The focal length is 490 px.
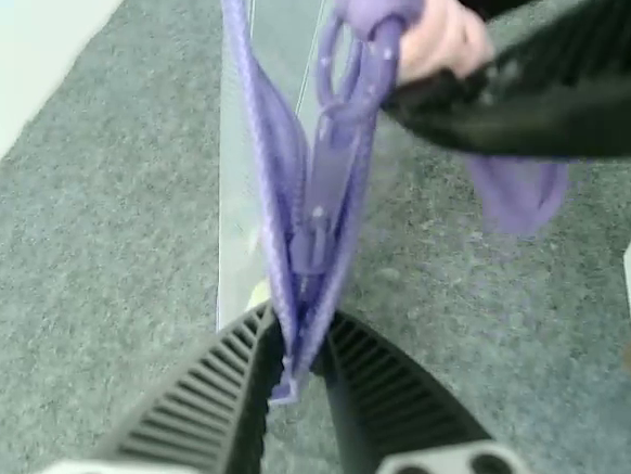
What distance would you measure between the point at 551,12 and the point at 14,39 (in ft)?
1.450

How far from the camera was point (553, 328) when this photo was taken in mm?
235

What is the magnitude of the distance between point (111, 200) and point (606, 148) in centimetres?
37.2

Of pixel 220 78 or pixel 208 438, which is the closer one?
pixel 208 438

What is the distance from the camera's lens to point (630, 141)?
0.063m

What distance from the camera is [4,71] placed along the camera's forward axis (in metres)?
0.442

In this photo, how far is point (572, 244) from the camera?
250 mm

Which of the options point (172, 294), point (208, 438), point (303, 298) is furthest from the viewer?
point (172, 294)

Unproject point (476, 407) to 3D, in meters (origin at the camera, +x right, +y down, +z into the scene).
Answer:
(0.076, 0.081, 0.232)

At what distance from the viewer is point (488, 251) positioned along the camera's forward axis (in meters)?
0.263

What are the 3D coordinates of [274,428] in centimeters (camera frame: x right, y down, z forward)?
(-2.1, 10.1, 25.9)

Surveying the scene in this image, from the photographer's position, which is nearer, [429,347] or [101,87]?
[429,347]

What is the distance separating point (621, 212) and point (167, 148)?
311 millimetres

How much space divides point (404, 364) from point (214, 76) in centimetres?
36.0

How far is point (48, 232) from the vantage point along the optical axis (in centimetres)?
38.9

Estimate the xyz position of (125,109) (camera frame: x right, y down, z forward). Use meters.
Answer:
(-0.165, -0.111, 0.428)

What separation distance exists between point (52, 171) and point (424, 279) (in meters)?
0.333

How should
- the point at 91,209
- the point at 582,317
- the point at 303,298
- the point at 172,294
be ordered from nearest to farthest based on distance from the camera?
the point at 303,298 → the point at 582,317 → the point at 172,294 → the point at 91,209

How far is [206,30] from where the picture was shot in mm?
440

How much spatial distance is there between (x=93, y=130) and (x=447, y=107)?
16.26 inches

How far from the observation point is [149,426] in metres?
0.083

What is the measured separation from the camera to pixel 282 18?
40.6 cm

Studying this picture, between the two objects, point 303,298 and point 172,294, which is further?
point 172,294
